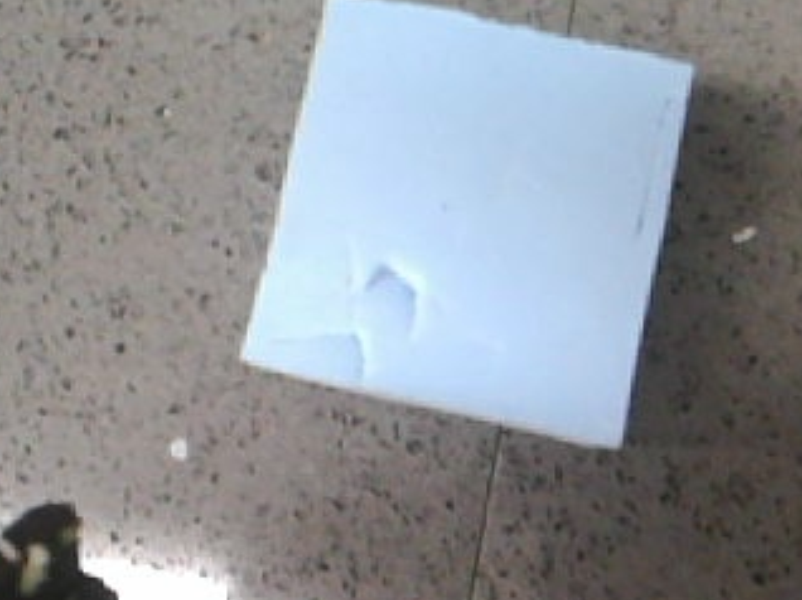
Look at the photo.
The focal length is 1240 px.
the block at (465, 238) width (real) ... 59 mm
the block at (465, 238) depth value ... 193 mm
